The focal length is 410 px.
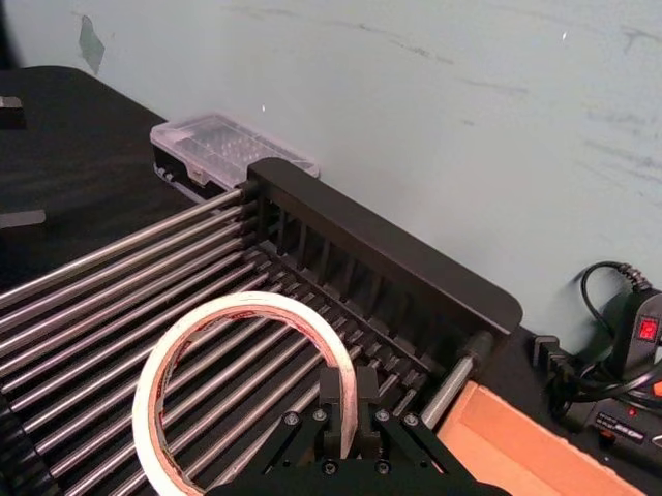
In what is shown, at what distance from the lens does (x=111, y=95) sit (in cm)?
57.5

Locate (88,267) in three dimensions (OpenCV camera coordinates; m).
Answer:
(-0.142, 0.008, 0.235)

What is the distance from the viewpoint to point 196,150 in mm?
394

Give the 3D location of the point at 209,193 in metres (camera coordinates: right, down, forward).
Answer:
(-0.119, -0.058, 0.391)

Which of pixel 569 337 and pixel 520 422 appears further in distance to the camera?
pixel 569 337

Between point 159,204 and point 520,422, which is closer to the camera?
point 520,422

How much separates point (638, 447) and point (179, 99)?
56.0 centimetres

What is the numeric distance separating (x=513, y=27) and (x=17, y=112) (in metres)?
0.300

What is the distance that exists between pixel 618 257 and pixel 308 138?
27.8 centimetres

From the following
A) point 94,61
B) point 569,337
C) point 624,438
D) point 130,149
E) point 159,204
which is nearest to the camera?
point 624,438

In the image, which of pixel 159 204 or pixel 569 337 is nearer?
pixel 569 337

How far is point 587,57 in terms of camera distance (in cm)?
23.4

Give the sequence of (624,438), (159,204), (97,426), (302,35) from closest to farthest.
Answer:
(97,426) < (624,438) < (302,35) < (159,204)

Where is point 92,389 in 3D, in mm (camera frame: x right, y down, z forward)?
(-144, 81, 242)

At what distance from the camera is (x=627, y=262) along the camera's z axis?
0.270 metres

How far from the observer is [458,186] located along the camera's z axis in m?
0.323

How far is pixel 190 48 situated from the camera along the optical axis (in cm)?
45.2

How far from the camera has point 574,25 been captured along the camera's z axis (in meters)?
0.231

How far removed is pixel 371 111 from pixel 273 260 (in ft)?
0.494

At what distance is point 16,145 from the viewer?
44.5 centimetres

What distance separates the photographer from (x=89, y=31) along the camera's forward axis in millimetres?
572

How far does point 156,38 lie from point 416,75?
35.0cm

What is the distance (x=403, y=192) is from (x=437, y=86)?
0.094 meters
